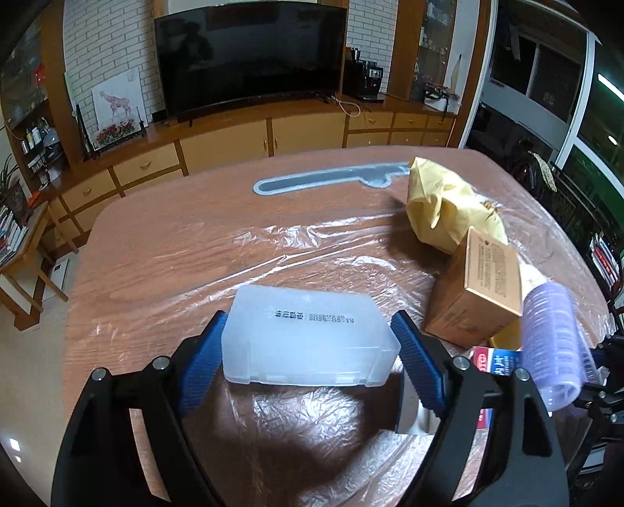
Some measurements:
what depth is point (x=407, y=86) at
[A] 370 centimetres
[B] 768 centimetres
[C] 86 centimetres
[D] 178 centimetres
D
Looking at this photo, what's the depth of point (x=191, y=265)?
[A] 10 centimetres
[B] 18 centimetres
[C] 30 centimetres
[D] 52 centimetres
B
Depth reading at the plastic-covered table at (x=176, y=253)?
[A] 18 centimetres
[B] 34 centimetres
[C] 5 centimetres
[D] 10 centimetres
A
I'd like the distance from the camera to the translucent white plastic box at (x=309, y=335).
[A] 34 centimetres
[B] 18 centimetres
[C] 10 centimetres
C
